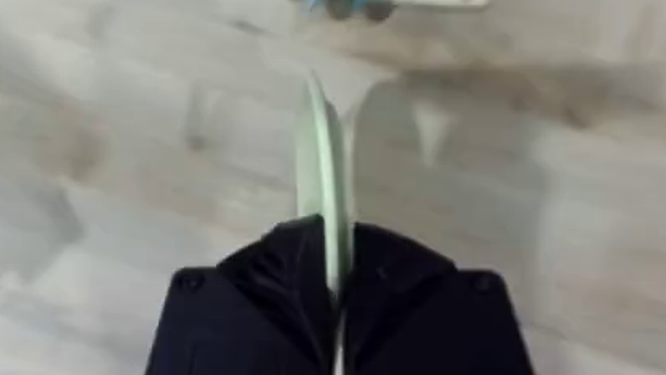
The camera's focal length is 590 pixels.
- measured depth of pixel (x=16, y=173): 0.42 meters
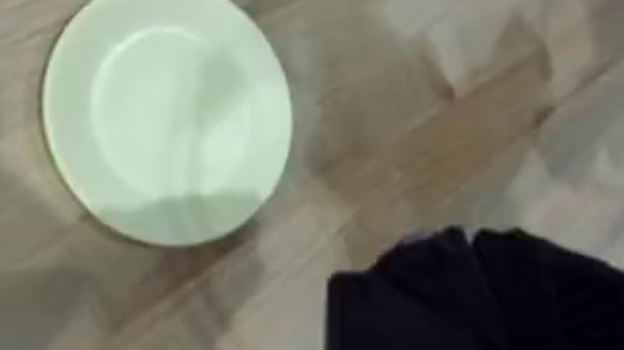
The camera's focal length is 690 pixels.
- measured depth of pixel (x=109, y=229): 0.29 meters
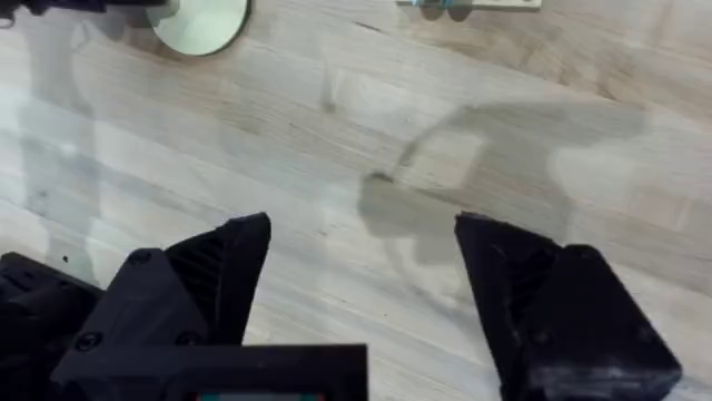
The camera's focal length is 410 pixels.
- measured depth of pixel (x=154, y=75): 0.44 meters
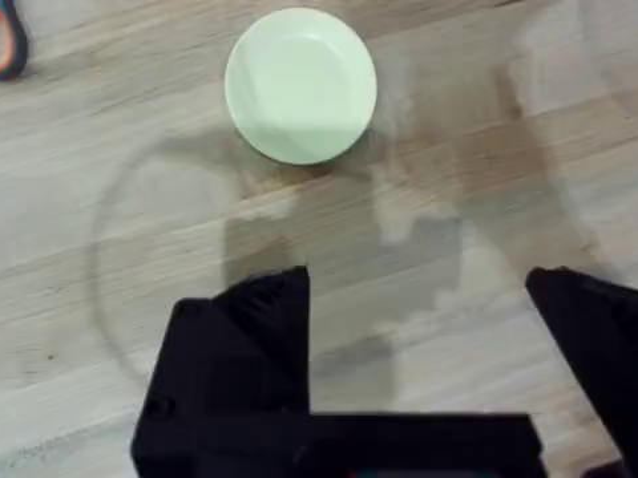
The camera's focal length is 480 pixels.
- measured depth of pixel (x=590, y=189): 0.41 meters
